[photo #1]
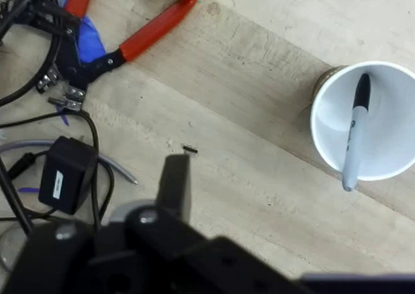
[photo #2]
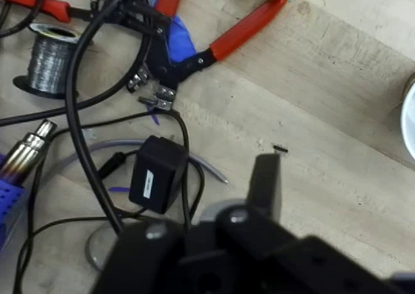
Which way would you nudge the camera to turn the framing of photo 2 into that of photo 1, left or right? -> right
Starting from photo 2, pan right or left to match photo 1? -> right
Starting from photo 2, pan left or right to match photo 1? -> right
